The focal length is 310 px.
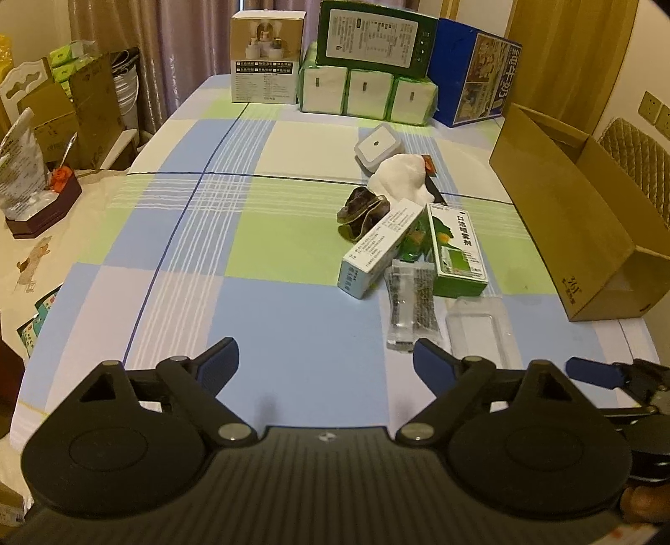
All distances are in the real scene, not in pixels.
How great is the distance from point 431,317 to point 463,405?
0.643 ft

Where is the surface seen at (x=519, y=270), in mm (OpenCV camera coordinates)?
(240, 6, 338)

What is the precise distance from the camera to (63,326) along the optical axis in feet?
0.736

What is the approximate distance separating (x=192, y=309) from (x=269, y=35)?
487 millimetres

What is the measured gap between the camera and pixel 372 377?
24.0cm

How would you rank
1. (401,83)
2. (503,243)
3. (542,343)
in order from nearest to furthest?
(542,343) → (503,243) → (401,83)

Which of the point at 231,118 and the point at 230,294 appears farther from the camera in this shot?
the point at 231,118

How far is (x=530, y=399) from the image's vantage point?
63mm

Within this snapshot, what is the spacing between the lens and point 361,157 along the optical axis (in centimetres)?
42.3

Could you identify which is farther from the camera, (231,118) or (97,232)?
(231,118)

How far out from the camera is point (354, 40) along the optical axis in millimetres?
433

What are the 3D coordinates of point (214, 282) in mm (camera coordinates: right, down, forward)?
(-108, 16, 286)

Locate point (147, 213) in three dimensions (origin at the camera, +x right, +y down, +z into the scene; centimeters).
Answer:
(-22.1, -6.4, 33.7)

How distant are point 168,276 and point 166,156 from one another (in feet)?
0.800

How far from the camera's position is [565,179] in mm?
299

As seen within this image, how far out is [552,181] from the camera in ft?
1.074

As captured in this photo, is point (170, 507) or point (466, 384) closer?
point (170, 507)

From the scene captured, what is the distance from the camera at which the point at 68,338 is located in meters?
0.218

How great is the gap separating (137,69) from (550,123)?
5.544 ft

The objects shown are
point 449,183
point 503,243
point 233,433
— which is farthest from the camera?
point 449,183

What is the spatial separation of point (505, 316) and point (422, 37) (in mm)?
471

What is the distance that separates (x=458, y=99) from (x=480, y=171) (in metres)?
0.178

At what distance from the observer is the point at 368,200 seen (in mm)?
312
